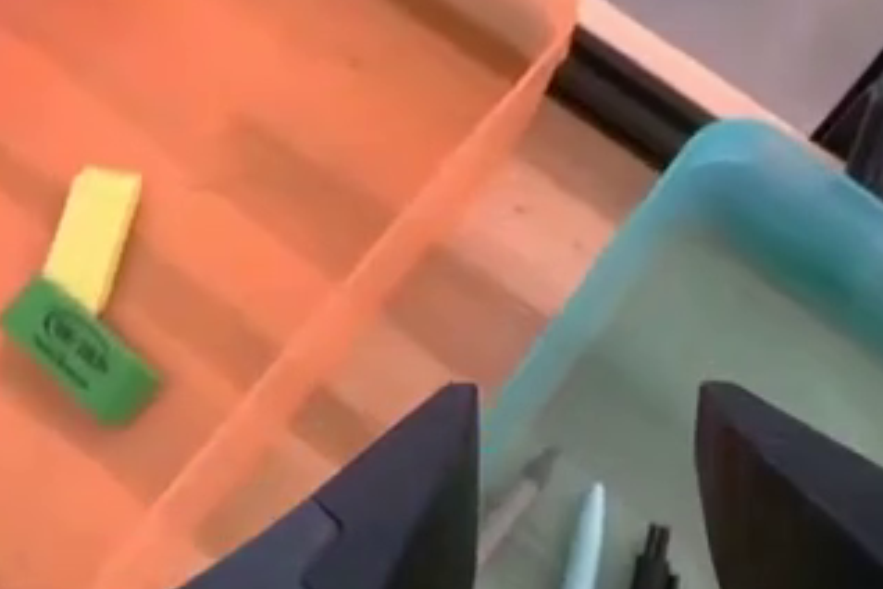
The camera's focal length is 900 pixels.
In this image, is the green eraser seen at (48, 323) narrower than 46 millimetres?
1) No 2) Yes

2)

